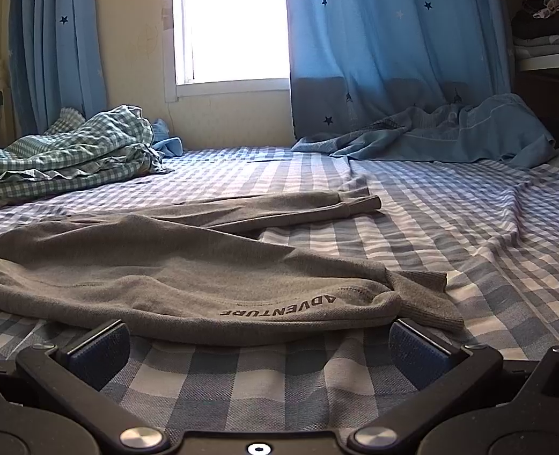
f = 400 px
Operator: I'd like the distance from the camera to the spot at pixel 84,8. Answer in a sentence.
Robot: The picture puts the spot at pixel 84,8 at a depth of 1.39m.
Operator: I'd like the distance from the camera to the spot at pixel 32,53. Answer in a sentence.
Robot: The picture puts the spot at pixel 32,53 at a depth of 1.36m.
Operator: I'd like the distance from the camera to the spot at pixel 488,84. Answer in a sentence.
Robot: The picture puts the spot at pixel 488,84 at a depth of 1.39m.
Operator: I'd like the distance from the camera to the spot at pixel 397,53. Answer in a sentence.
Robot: The picture puts the spot at pixel 397,53 at a depth of 1.47m.
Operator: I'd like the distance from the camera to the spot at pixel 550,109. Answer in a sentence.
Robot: The picture puts the spot at pixel 550,109 at a depth of 1.31m.
